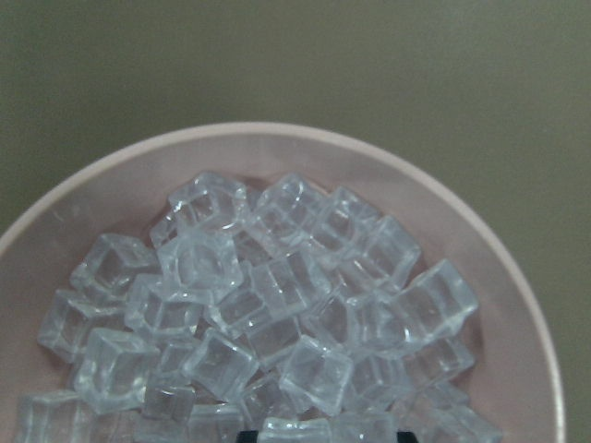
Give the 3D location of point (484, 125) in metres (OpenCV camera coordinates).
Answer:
(0.104, -0.055, 0.238)

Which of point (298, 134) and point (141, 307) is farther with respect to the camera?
point (141, 307)

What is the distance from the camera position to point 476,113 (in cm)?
23.8

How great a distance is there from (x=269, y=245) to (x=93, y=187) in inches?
2.64

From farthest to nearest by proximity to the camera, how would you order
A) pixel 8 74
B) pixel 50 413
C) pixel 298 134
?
1. pixel 8 74
2. pixel 50 413
3. pixel 298 134

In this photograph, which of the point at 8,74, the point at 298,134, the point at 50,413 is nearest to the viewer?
the point at 298,134

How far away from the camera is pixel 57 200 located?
0.128 m

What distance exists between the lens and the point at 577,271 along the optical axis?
9.44 inches

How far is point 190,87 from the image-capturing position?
0.750 feet

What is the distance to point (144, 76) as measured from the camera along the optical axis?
0.227 m

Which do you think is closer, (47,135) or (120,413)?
(120,413)

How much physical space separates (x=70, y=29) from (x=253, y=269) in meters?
0.166

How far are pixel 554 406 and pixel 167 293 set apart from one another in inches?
5.60

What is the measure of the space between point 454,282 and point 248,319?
82 millimetres

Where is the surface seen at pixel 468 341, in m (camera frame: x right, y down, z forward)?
(0.069, 0.046, 0.170)

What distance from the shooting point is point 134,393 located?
0.540ft

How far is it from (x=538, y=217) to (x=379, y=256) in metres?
0.124

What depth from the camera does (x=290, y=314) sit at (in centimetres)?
17.5

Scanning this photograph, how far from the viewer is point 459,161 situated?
0.237 meters

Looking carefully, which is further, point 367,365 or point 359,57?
point 359,57

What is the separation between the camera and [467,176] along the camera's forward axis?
0.237 metres

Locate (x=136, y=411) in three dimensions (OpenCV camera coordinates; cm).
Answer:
(-6.3, 7.4, 17.0)

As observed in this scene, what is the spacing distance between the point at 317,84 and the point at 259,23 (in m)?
0.045
